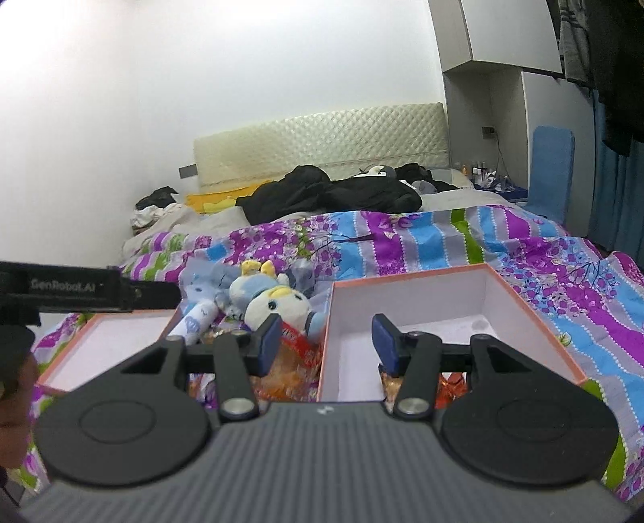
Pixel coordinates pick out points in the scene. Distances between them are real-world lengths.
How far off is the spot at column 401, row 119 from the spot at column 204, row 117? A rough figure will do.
Straight-line distance, the spot at column 204, row 117 to the spot at column 401, row 119: 5 feet.
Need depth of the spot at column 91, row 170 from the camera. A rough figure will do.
The spot at column 91, row 170 sits 5 feet from the camera.
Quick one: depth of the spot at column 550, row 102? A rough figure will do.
The spot at column 550, row 102 appears at a camera distance of 4 feet.
